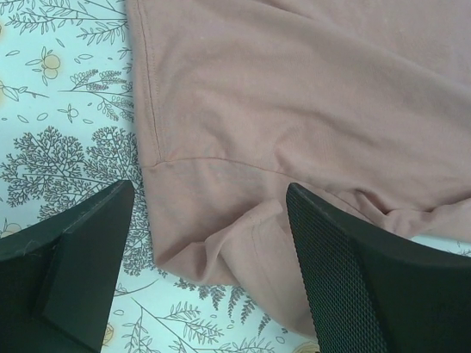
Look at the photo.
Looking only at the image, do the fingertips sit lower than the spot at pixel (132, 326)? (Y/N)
N.
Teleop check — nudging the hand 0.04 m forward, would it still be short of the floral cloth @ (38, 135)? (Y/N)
Y
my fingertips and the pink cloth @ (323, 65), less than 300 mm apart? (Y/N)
Y
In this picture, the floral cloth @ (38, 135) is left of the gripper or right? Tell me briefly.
Compared with the jaws, the floral cloth @ (38, 135) is off to the left.
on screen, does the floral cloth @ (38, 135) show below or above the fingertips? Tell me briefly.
In the picture, the floral cloth @ (38, 135) is above the fingertips.
